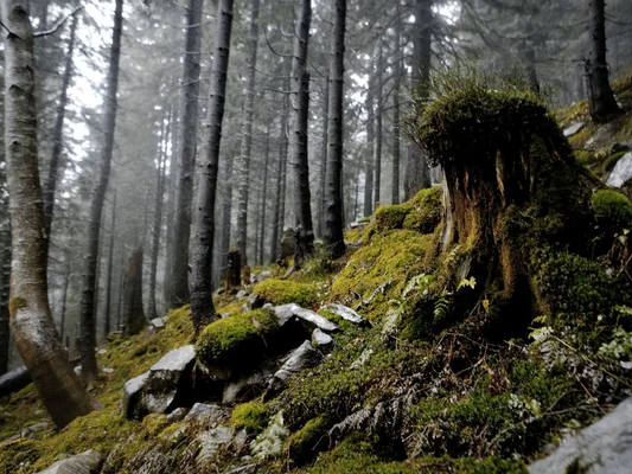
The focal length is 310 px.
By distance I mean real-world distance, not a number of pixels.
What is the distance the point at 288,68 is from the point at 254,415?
16921 mm

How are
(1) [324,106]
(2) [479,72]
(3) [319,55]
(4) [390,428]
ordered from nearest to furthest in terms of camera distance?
1. (4) [390,428]
2. (2) [479,72]
3. (3) [319,55]
4. (1) [324,106]

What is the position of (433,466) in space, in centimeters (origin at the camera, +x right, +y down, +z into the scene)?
(58, 114, 155)

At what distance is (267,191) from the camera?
23780mm

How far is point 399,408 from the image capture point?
2020 mm

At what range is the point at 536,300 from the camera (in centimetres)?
219

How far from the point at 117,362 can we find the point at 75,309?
86.8ft

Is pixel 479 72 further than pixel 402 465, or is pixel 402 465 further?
pixel 479 72

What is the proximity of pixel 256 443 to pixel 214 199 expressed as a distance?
13.4 feet

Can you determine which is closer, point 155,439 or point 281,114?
point 155,439

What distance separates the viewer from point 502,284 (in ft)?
7.80

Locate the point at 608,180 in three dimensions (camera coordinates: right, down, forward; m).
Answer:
(3.79, -0.73, 4.10)

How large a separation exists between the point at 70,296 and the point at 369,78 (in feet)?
97.4

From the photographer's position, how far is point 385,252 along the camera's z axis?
453 cm

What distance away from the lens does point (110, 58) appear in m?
9.03

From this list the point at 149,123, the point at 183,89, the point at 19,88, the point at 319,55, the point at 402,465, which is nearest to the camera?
the point at 402,465

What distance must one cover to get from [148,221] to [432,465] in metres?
27.7

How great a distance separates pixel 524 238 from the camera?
2327 mm

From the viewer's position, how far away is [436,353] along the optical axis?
230 cm

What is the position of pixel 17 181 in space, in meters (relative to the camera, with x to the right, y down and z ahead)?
(-4.17, -0.77, 4.18)

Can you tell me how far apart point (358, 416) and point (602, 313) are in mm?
1613

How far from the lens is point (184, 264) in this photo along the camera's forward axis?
9720 millimetres
